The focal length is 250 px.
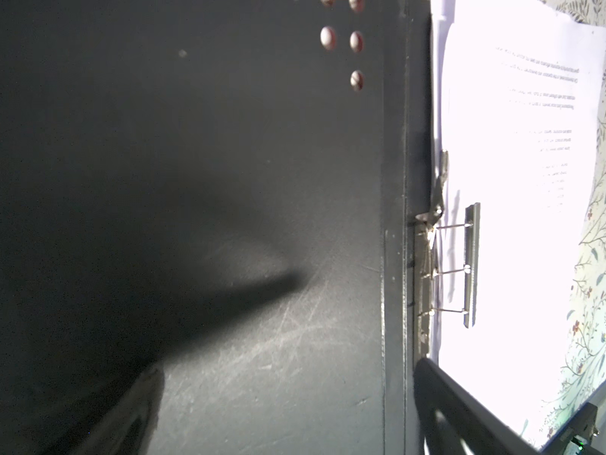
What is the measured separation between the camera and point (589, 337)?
36.2 cm

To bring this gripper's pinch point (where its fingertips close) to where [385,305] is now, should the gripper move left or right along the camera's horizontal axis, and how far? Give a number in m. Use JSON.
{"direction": "right", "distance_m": 0.053}

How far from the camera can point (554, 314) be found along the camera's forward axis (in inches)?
11.20

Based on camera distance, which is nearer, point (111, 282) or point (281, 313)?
point (111, 282)

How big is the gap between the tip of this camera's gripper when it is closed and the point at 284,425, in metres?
0.05

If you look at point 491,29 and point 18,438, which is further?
point 491,29

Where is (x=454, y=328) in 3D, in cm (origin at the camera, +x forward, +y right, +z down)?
(18.5, 10.5, 6.6)

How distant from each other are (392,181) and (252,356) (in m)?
0.10

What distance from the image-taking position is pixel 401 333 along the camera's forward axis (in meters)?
0.16

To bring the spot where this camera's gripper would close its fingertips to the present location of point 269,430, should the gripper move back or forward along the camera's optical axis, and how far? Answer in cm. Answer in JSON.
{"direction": "forward", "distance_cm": 2.6}

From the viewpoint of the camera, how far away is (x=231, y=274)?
10.0 centimetres

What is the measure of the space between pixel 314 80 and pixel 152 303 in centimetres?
10.4

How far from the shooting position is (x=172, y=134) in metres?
0.08

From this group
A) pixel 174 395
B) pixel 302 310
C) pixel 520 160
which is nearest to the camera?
pixel 174 395

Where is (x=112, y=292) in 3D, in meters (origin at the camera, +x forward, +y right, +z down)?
(0.080, -0.063, 0.020)

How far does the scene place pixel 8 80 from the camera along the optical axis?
0.209 ft

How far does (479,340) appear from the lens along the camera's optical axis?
206 mm

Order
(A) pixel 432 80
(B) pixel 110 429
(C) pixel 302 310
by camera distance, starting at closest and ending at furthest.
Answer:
(B) pixel 110 429
(C) pixel 302 310
(A) pixel 432 80

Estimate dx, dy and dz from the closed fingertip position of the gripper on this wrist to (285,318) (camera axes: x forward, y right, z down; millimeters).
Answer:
(22, -2, -12)

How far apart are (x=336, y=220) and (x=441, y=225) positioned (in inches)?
2.93

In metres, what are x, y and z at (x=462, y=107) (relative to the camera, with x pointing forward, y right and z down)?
(0.160, 0.095, -0.068)

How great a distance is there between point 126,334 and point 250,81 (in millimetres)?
97

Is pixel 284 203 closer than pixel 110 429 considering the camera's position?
No

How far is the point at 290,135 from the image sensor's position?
10.6cm

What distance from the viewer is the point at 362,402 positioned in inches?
5.90

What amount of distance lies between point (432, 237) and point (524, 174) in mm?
114

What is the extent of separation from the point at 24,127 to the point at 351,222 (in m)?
0.12
